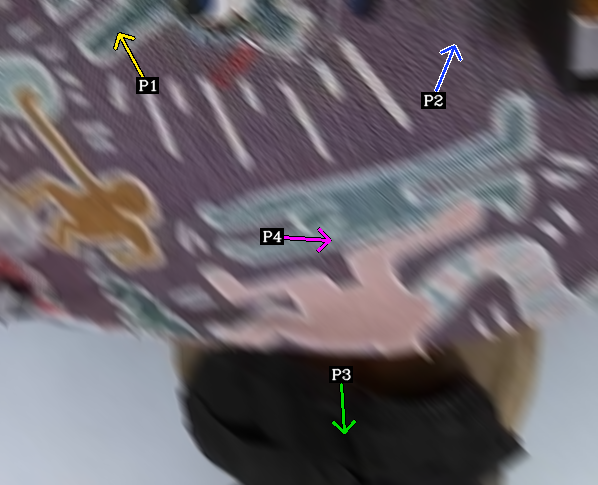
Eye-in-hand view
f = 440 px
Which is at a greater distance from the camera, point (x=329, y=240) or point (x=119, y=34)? point (x=329, y=240)
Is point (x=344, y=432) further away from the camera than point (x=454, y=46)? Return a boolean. true
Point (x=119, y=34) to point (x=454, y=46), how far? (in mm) 169
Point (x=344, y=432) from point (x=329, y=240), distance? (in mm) 372
